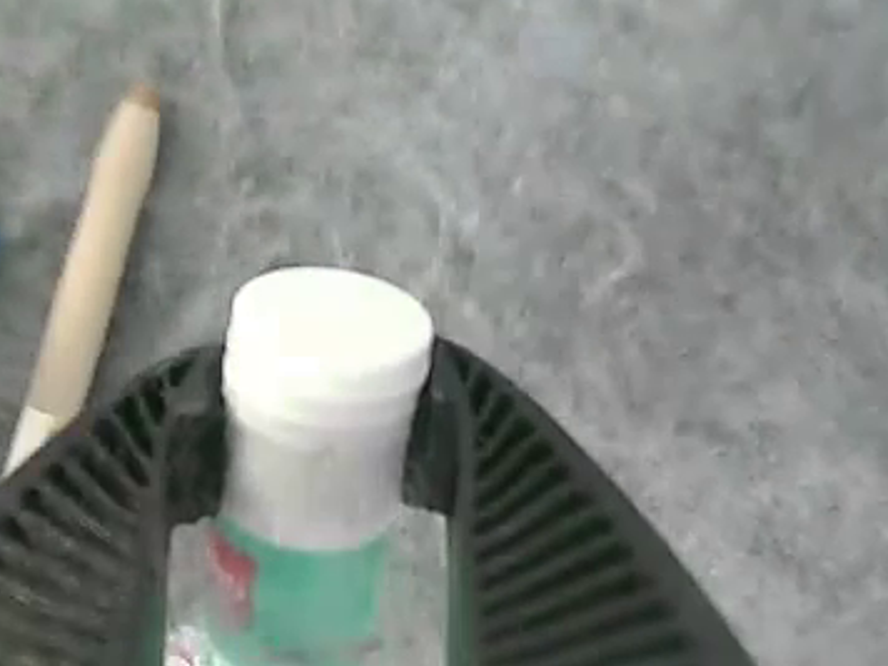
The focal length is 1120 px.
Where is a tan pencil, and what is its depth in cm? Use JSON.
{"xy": [123, 160], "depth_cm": 22.9}
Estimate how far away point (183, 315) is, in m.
0.232
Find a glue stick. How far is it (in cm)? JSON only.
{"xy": [328, 522], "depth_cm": 11.8}
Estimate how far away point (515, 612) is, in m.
0.090
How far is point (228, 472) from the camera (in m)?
0.119
